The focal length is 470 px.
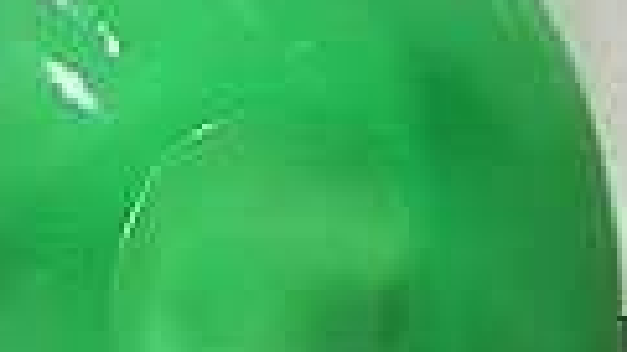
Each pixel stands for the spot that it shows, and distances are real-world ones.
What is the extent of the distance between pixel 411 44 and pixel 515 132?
3.4cm

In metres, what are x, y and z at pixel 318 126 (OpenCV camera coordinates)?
(0.002, -0.018, 0.177)

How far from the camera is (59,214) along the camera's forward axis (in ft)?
0.635

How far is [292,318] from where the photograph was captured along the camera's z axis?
17.8 cm

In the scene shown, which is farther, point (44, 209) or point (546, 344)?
point (44, 209)

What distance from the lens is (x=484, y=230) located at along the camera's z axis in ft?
0.355

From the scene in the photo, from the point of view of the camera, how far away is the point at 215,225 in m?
0.196

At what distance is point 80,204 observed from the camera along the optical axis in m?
0.196

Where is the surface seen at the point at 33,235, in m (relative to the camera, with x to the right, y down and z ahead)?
(-0.115, 0.025, 0.190)

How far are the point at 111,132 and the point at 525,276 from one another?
16.6cm

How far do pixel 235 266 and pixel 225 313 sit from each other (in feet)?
0.064

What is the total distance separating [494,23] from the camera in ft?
0.303

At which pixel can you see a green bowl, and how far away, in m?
[261, 245], 0.189 m

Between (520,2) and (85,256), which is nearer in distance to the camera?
(520,2)

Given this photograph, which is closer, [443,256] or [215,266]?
[443,256]

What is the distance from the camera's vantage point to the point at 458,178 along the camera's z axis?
0.117 m

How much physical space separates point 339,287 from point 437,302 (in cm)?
4.6

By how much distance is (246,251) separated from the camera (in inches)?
7.53
